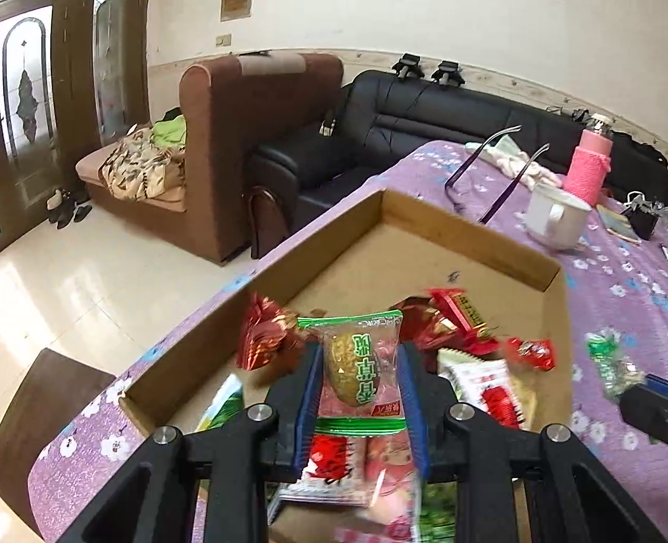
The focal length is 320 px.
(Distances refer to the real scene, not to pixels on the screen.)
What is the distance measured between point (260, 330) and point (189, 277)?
1436 millimetres

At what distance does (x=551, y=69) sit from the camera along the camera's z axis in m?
1.134

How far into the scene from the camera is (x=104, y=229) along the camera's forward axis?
176.8cm

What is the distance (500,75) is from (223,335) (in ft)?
5.893

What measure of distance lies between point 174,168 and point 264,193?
0.503m

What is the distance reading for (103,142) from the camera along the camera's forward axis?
2220mm

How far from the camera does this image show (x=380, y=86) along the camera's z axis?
1.443 m

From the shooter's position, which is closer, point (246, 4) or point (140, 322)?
point (140, 322)

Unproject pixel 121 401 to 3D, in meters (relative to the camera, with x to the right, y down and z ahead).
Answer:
(-0.105, 0.063, 0.123)

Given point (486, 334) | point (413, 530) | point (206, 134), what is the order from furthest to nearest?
point (206, 134)
point (486, 334)
point (413, 530)

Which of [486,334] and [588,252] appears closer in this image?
[486,334]

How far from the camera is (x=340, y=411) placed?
116 millimetres

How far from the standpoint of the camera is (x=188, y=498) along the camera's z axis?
0.195 feet

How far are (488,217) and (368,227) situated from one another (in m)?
0.140

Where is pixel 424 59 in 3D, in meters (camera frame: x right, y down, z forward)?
(0.473, -1.159, 1.429)

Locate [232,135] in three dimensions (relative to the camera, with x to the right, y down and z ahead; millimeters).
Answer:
(-420, -546, 1181)

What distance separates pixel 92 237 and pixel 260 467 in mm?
2303

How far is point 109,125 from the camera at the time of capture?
2206 mm

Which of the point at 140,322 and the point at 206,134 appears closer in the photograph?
the point at 206,134

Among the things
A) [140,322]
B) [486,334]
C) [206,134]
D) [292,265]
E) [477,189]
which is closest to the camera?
[486,334]

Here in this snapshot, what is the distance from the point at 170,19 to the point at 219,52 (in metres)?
0.797

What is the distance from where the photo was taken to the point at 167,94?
93.11 inches

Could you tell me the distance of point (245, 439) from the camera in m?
0.071
